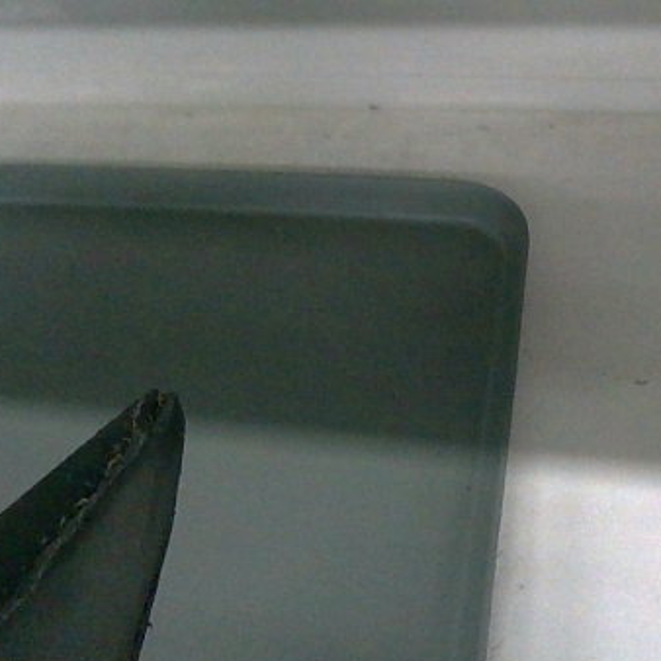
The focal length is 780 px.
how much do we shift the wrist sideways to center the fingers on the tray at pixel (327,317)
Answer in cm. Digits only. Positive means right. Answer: -5.0
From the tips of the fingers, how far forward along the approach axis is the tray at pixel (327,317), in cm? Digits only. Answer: 16.8
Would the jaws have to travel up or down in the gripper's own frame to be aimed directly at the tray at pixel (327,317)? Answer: down
